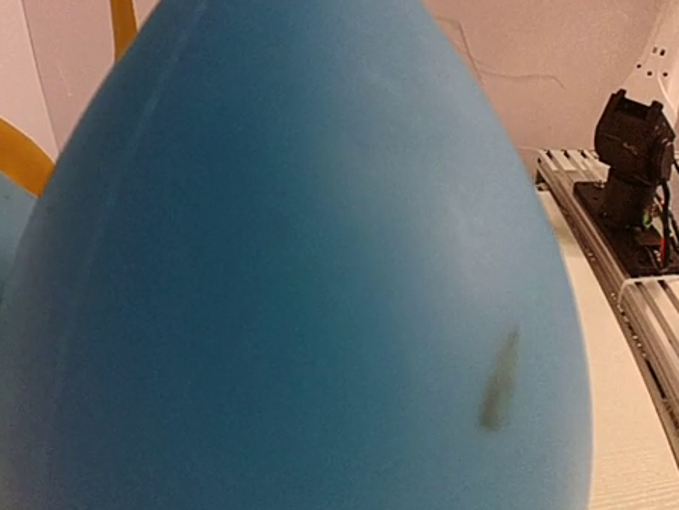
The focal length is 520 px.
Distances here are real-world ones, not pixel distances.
Between the spot at pixel (581, 267) and the spot at pixel (599, 47), the distance is 33.7 cm.
The distance from the camera to the spot at pixel (581, 267) is 52.6 cm.
Of the spot at pixel (660, 37) and the spot at pixel (640, 186), the one nearer the lens is the spot at pixel (660, 37).
The spot at pixel (318, 438) lies at roughly 4.8 cm from the camera.
Of the two, the spot at pixel (678, 482) and the spot at pixel (673, 415), the farther is the spot at pixel (673, 415).
In this image, the depth of the spot at pixel (599, 47) is roughly 62.9 cm.
